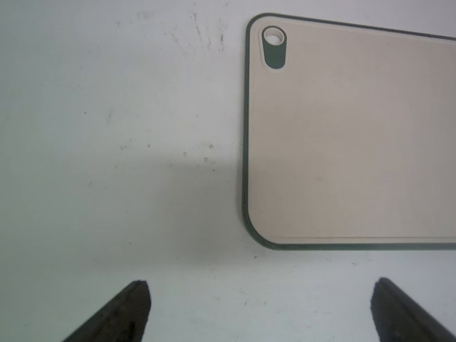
The TCP must translate sideways to align with the cutting board at (377, 157), by 130 mm to the right.
Along the tool axis, the cutting board at (377, 157) sits beyond the tool tip by 173 mm.
